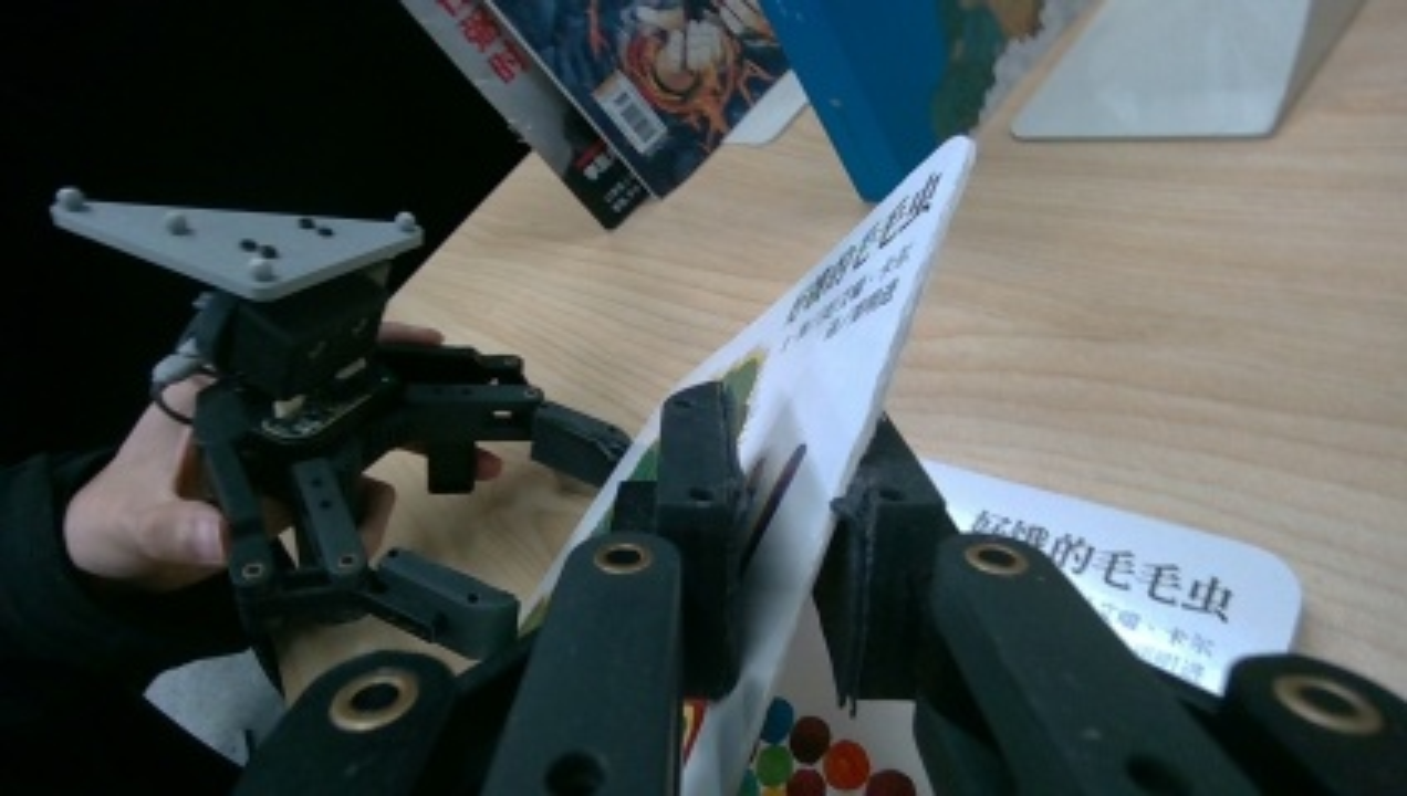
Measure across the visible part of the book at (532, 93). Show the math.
Physical size ≈ 2.9 cm
Edge pixels: (506, 117), (548, 79)
Apparent size = sqrt((548 - 506)^2 + (117 - 79)^2) = 57 px
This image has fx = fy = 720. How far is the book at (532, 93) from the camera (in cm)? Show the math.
Depth = focal length * physical size / apparent size = 720 * 2.9 / 57 = 36.6 cm
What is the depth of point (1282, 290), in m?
0.173
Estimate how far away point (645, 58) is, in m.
0.377
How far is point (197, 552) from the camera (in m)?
0.226
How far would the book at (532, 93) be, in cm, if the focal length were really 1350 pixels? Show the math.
Depth = focal length * physical size / apparent size = 1350 * 2.9 / 57 = 68.7 cm
